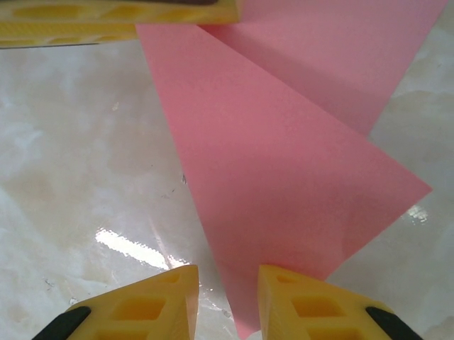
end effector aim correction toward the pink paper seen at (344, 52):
Right by 4.5 cm, then up by 6.8 cm.
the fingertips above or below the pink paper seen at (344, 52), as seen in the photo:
Below.
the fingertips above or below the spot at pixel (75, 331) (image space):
Above.
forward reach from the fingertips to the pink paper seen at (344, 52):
4.8 cm.
